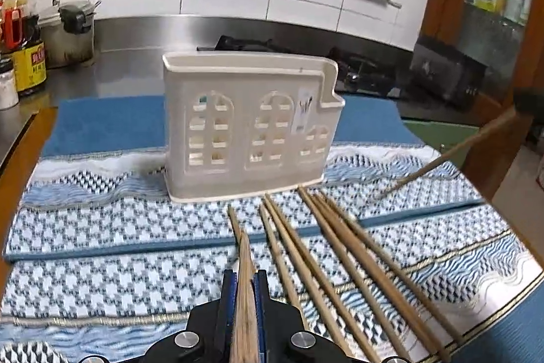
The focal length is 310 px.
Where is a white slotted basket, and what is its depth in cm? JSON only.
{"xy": [252, 121], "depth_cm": 28.0}
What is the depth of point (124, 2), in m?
0.826
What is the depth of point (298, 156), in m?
0.334
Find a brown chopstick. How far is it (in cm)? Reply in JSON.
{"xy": [368, 240], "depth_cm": 30.7}
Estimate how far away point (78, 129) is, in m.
0.412
